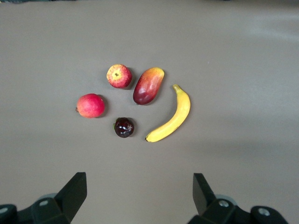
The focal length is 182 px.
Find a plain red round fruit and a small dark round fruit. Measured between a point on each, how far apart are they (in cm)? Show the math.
Plain red round fruit: at (90, 105), depth: about 52.3 cm
Small dark round fruit: at (123, 127), depth: about 52.9 cm
Gap in the image plane: about 11.3 cm
Depth gap = 52.9 - 52.3 = 0.6 cm
Straight-line distance = sqrt(gap in the image plane^2 + depth gap^2) = sqrt(11.3^2 + 0.6^2) = 11.3 cm
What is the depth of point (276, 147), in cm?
52.8
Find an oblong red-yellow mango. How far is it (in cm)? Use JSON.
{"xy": [148, 85], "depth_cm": 50.8}
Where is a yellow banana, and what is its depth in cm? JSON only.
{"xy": [178, 117], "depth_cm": 52.2}
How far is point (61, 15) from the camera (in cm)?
57.9
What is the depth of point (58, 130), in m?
0.609
